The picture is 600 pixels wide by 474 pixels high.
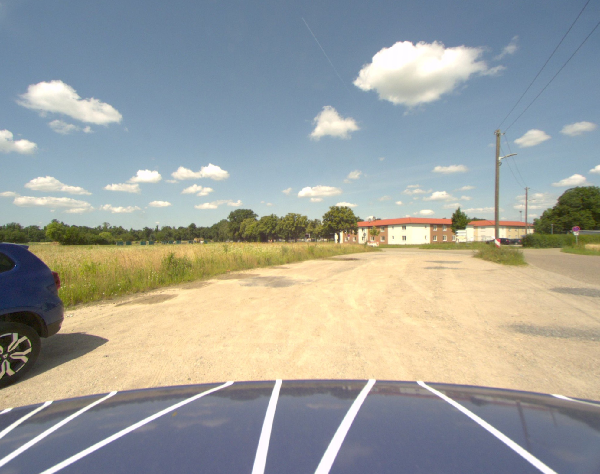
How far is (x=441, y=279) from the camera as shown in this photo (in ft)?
37.1

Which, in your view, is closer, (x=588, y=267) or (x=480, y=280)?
(x=480, y=280)

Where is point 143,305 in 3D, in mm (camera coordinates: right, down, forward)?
(-4296, 1863, 7164)

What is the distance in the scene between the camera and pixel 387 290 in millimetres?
8970

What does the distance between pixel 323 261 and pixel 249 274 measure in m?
8.62

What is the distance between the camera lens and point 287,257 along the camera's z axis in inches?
776

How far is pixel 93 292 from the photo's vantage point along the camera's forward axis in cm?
729

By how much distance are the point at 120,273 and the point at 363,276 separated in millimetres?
9552

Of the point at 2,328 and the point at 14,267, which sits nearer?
the point at 2,328

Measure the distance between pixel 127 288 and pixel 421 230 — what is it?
75.4m

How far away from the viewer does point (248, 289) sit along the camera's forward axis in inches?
367

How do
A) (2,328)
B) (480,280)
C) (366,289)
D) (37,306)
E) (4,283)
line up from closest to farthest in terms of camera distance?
(2,328) → (4,283) → (37,306) → (366,289) → (480,280)

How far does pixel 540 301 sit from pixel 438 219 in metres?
81.0

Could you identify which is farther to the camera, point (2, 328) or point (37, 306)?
point (37, 306)

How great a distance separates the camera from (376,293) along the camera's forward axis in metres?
8.58

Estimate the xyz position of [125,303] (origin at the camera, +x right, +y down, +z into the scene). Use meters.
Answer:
(-5.00, 1.90, 7.41)

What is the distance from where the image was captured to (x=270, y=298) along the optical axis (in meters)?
7.91

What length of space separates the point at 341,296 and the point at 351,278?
376cm

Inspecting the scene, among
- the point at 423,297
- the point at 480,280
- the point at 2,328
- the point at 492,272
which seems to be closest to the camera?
the point at 2,328

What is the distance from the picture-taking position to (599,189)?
8063 centimetres

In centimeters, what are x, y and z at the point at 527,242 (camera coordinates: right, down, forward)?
(3354, 92, 4377)

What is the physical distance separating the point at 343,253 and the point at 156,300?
22921mm

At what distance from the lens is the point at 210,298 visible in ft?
26.0
